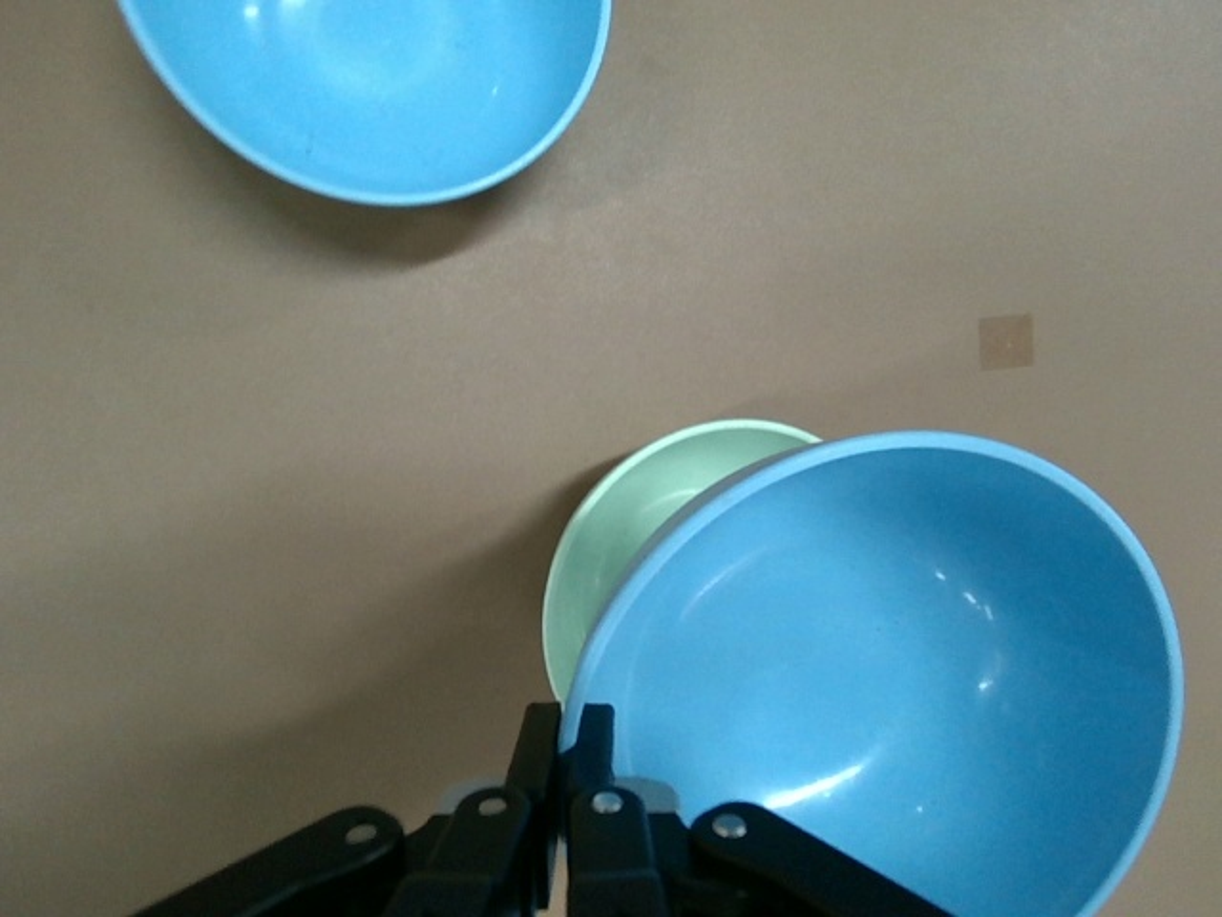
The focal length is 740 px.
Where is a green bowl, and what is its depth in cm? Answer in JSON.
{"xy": [642, 491], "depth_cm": 25.3}
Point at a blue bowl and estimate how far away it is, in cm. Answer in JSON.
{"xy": [902, 640], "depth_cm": 17.8}
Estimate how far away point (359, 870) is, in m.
0.10
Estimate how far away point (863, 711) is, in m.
0.18
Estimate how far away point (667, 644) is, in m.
0.17
